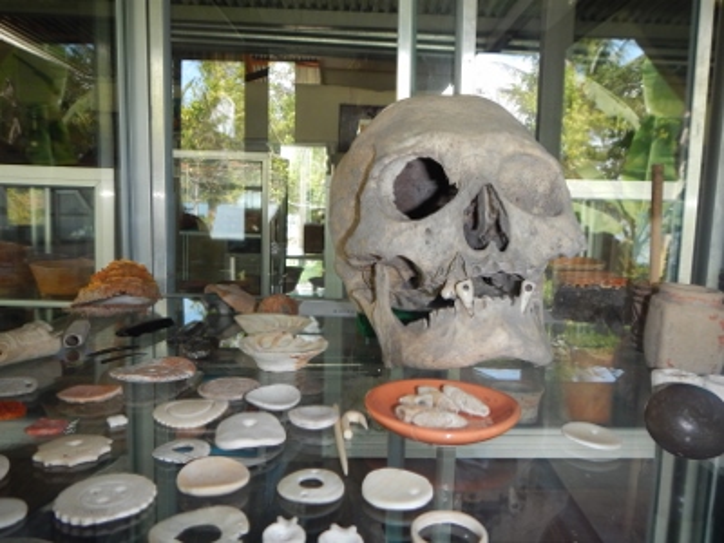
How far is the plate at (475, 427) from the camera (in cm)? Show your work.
Endpoints: (364, 405), (519, 419)
Physical size ≈ 6.8 cm
Size in pixels = √((519 - 364)² + (419 - 405)²) = 156 px
Focal length ≈ 590 px
Depth = focal length · physical size / size in pixels = 590 · 6.8 / 156 = 25.7 cm
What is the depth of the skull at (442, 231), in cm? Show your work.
Endpoints: (456, 95), (456, 367)
Physical size ≈ 18.3 cm
Size in pixels = 367 - 95 = 272 px
Depth = focal length · physical size / size in pixels = 590 · 18.3 / 272 = 39.7 cm
